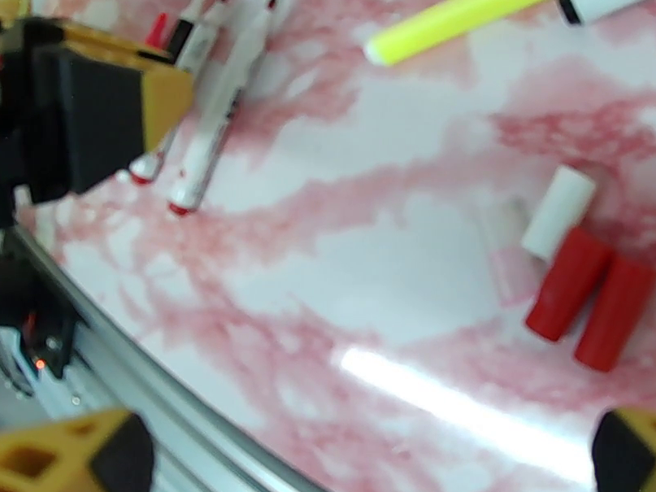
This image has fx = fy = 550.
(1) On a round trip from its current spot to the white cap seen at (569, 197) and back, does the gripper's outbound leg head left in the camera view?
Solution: No
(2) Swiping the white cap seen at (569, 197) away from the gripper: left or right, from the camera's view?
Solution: Right
